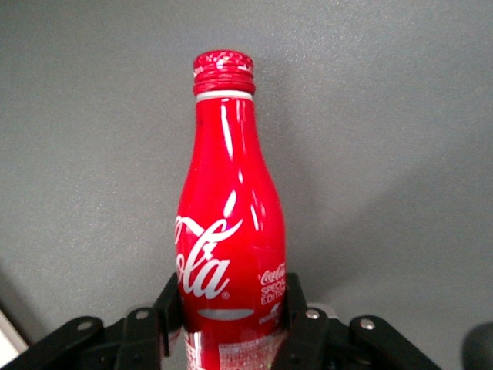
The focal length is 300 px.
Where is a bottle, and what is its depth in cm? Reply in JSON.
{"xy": [229, 220], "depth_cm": 11.5}
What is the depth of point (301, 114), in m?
0.162
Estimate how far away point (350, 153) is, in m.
0.161
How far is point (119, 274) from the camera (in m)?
0.175
